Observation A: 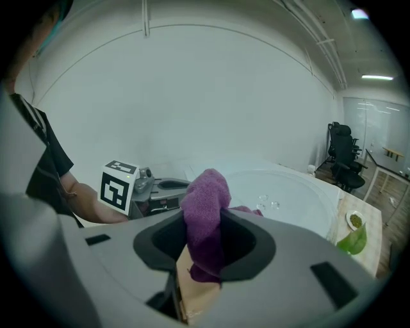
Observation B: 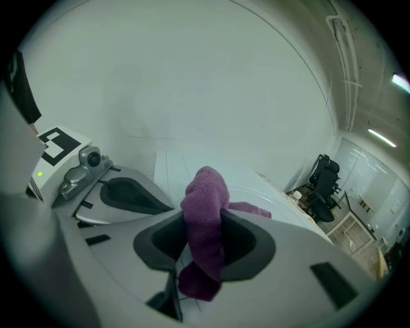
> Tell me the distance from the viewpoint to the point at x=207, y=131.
609 millimeters
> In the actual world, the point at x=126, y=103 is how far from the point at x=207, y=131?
503 millimeters
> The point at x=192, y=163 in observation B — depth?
286 millimeters
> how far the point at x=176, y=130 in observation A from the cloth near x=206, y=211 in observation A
630 millimeters
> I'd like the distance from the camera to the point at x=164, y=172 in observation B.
222 millimeters
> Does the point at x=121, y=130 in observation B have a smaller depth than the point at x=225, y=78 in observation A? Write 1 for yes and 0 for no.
1
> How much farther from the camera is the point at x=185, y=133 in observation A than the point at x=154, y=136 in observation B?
118 millimeters
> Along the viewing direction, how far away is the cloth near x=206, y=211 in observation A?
73 millimeters
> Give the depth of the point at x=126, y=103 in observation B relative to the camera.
387 millimeters
